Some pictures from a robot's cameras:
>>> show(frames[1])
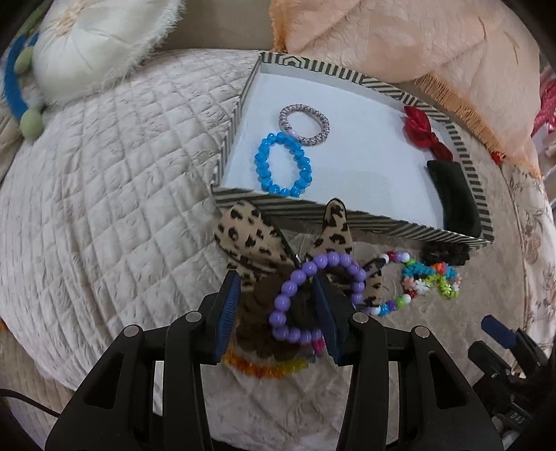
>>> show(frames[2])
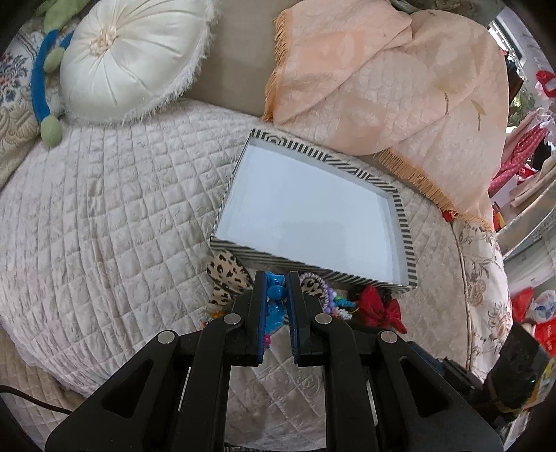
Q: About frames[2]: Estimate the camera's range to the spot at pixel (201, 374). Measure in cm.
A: 5.0 centimeters
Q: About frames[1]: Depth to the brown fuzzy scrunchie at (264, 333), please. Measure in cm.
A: 11.8 centimeters
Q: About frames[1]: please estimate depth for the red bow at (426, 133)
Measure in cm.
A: 22.7 centimeters
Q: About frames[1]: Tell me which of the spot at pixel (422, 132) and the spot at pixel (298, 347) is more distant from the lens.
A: the spot at pixel (422, 132)
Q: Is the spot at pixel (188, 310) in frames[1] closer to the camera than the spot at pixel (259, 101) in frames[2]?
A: yes
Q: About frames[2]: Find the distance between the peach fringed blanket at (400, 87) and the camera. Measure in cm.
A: 33.3 centimeters
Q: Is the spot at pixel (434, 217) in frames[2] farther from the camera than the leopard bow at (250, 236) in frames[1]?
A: yes
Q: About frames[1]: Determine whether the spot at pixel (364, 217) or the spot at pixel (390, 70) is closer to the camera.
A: the spot at pixel (364, 217)
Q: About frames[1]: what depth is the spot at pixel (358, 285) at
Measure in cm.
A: 13.7 centimeters
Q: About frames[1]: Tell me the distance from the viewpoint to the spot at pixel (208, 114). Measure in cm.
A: 21.1 centimeters
